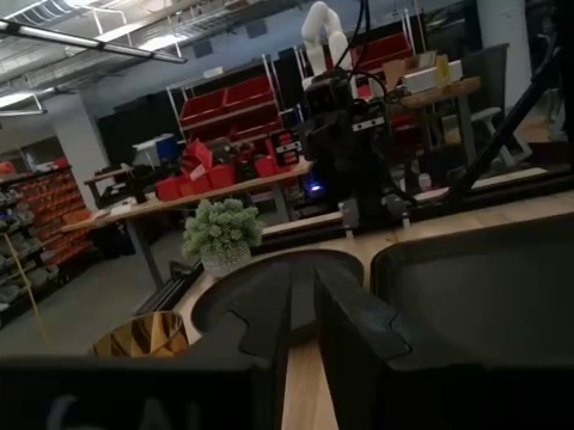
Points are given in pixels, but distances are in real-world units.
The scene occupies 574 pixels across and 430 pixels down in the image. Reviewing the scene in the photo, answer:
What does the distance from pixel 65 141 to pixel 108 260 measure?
1.597m

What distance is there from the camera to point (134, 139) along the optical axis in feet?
15.358

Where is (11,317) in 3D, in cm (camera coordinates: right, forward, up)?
(-253.0, 341.5, -93.8)

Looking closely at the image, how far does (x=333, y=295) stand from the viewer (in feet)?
0.283

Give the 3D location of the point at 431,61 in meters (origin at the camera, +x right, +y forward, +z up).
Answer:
(0.824, 2.253, 0.882)

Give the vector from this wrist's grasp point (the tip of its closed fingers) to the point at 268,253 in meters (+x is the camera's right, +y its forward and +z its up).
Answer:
(-0.046, 0.687, -0.060)

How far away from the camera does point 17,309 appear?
11.344 feet

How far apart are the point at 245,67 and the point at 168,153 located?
151.9 centimetres

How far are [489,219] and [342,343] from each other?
2.245 ft

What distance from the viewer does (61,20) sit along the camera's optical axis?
369.5 centimetres

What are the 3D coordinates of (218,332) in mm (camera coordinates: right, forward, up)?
(-12, 66, -20)

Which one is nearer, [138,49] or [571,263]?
[571,263]

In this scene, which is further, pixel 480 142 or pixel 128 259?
pixel 128 259

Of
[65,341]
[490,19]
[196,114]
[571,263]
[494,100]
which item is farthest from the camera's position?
[196,114]

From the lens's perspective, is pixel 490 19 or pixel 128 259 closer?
pixel 490 19

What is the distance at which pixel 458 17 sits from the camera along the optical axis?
3.652 m

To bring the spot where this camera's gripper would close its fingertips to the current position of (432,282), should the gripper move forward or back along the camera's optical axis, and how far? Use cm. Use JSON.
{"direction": "forward", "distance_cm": 40.1}

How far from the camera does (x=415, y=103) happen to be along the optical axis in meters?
1.945

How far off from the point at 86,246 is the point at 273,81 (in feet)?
9.276

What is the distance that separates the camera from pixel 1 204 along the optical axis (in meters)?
3.789

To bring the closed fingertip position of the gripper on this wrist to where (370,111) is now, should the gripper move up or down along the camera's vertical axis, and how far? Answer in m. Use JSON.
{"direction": "up", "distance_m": 0.172}

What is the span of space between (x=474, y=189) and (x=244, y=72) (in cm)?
414.8

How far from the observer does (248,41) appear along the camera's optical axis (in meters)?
4.500

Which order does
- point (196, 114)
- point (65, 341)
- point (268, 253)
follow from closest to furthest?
point (268, 253)
point (65, 341)
point (196, 114)

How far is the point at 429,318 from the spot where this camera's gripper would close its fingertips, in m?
0.375

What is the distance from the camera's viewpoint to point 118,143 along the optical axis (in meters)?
4.701

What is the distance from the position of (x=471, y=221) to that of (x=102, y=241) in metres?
4.468
